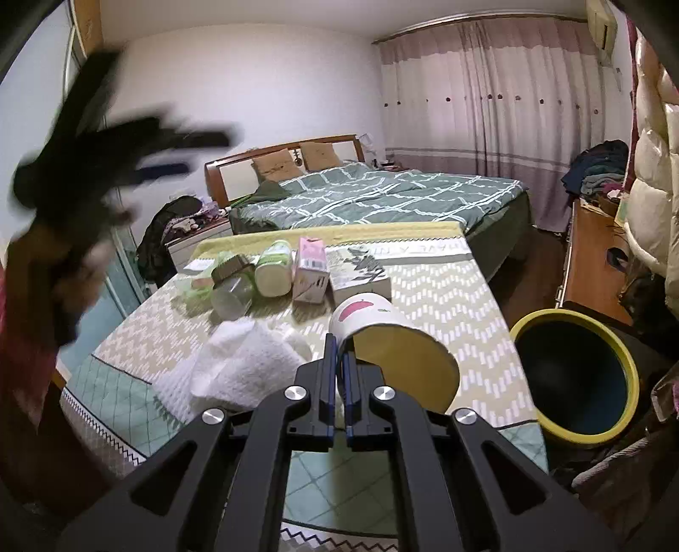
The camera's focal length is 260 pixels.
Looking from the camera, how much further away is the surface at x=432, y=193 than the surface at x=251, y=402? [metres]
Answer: 1.32
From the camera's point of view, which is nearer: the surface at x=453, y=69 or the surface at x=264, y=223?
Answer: surface at x=264, y=223
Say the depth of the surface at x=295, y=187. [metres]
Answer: 2.20
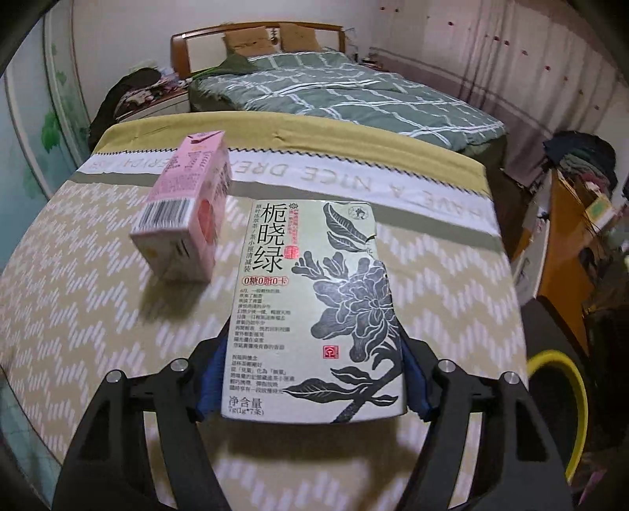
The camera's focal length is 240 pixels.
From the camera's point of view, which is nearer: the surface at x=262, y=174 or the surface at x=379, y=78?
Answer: surface at x=262, y=174
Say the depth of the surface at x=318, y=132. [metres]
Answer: 0.24
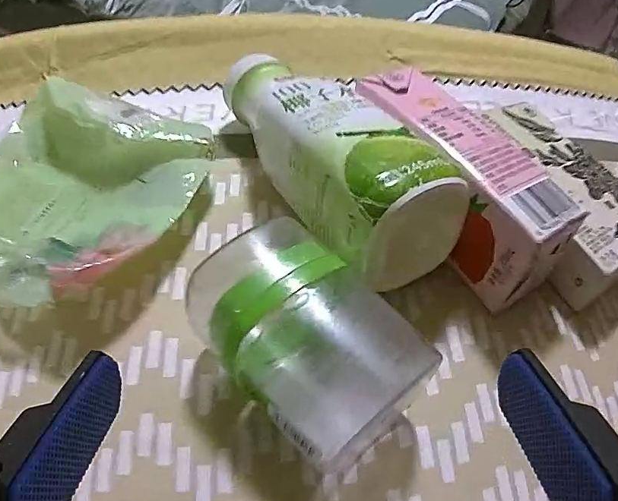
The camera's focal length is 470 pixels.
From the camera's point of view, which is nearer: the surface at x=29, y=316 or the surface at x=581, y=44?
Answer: surface at x=29, y=316
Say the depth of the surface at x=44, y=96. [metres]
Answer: 0.22
